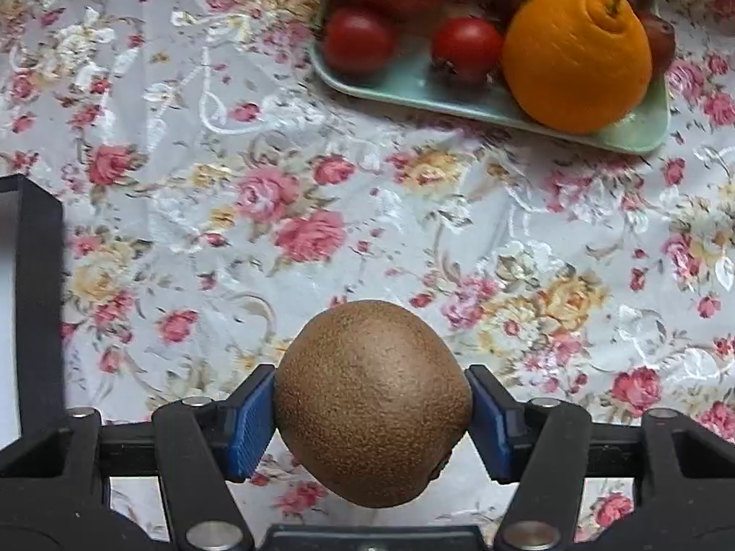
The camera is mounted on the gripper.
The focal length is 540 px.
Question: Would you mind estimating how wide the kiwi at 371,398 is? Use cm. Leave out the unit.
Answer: 4.9

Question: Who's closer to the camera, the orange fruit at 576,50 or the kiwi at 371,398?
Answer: kiwi

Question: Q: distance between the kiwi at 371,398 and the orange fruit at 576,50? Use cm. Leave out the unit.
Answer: 15.8

